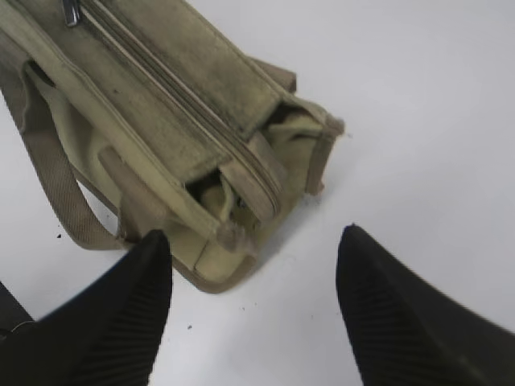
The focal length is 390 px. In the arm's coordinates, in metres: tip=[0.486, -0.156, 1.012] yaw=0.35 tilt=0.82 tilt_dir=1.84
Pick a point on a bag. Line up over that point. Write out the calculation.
Bag: at (134, 102)
Going straight down, the gripper lands at: (228, 312)
Gap right in the picture ≈ -0.056 m
Gap up in the picture ≈ 0.096 m
Picture right, in the arm's axes = (cos(yaw), sin(yaw)) = (cos(0.35), sin(0.35)) = (0.939, 0.343)
Picture up, in the arm's axes = (-sin(yaw), cos(yaw)) = (-0.343, 0.939)
Move = gap right * picture right + gap up * picture up = -0.056 * (0.939, 0.343) + 0.096 * (-0.343, 0.939) = (-0.086, 0.071) m
Goal = tip + move = (0.486, -0.156) + (-0.086, 0.071) = (0.400, -0.085) m
Distance to move = sqrt((-0.086)^2 + 0.071^2) = 0.112 m
Lined up before moving (within 0.02 m)? 0.112 >= 0.02, so no
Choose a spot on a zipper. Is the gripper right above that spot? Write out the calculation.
Zipper: at (109, 22)
Going straight down, the gripper lands at: (228, 312)
Gap right in the picture ≈ -0.077 m
Gap up in the picture ≈ 0.151 m
Picture right, in the arm's axes = (cos(yaw), sin(yaw)) = (cos(0.35), sin(0.35)) = (0.939, 0.343)
Picture up, in the arm's axes = (-sin(yaw), cos(yaw)) = (-0.343, 0.939)
Move = gap right * picture right + gap up * picture up = -0.077 * (0.939, 0.343) + 0.151 * (-0.343, 0.939) = (-0.124, 0.115) m
Goal = tip + move = (0.486, -0.156) + (-0.124, 0.115) = (0.362, -0.041) m
Distance to move = sqrt((-0.124)^2 + 0.115^2) = 0.169 m
Lined up (within 0.02 m)? 0.169 >= 0.02, so no
